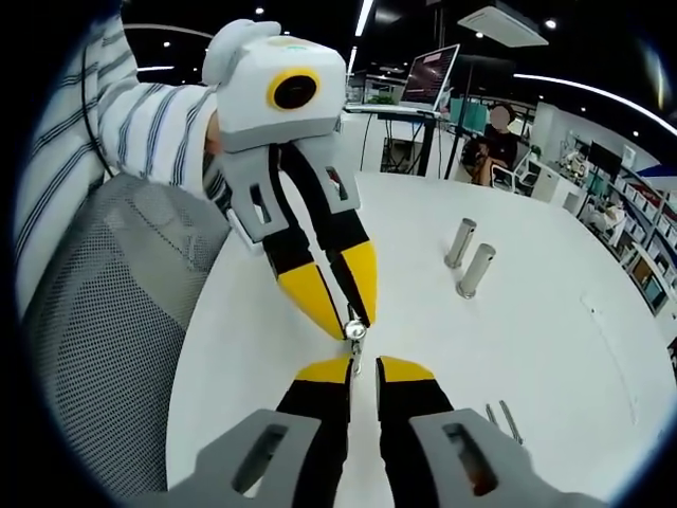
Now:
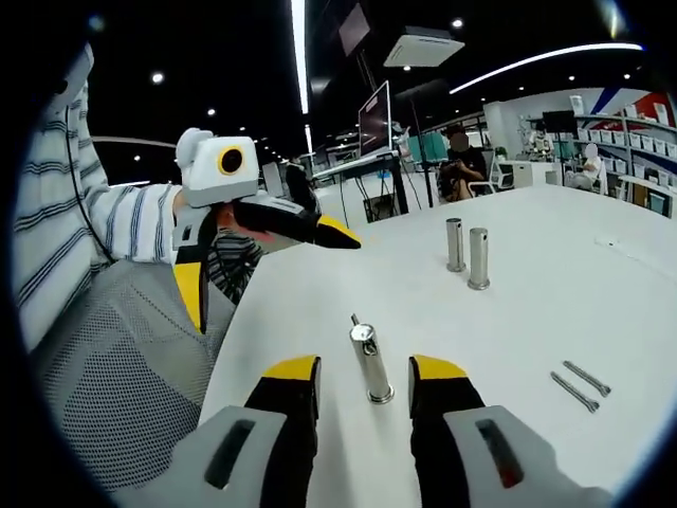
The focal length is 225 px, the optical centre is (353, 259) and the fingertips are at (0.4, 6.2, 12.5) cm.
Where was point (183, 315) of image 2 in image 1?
[176, 230]
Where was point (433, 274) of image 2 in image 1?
[429, 263]
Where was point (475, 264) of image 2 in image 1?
[471, 273]
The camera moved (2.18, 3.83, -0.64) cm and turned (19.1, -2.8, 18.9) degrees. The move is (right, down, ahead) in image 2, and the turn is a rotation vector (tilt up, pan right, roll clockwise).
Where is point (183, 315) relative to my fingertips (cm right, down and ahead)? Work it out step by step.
In image 1: (176, 230)
Lens distortion: too large to triangulate
Estimated depth ≈ 22.4 cm
Right of the camera ≈ -22.2 cm
Down from the camera ≈ 7.4 cm
From the fingertips = (right, down, depth) − fingertips = (-22.2, 7.4, 22.4) − (0.4, 6.2, 12.5) = (-22.6, 1.2, 9.9) cm
Would the fingertips close on that exact spot? no
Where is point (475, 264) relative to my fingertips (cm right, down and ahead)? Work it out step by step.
In image 1: (471, 273)
Lens distortion: large, but it has little effect on this depth
With the camera's turn undone = (471, 273) rotated by (-19.1, 2.8, -18.9) degrees = (502, 307)
Shift in y = 307 − 264 = 43 px
Pixels from centre = 307 − 259 = 48 px
Depth = (focal length × move down − pixels from centre × move ahead) ÷ shift = (225 × 3.83 − 48 × (-0.64)) ÷ 43 = (861.75 − (-30.72)) ÷ 43 = 892.47 ÷ 43 = 20.8 cm
Right of the camera ≈ 12.6 cm
Down from the camera ≈ 0.5 cm
From the fingertips = (right, down, depth) − fingertips = (12.6, 0.5, 20.8) − (0.4, 6.2, 12.5) = (12.2, -5.7, 8.3) cm
Would the fingertips close on that exact spot? no
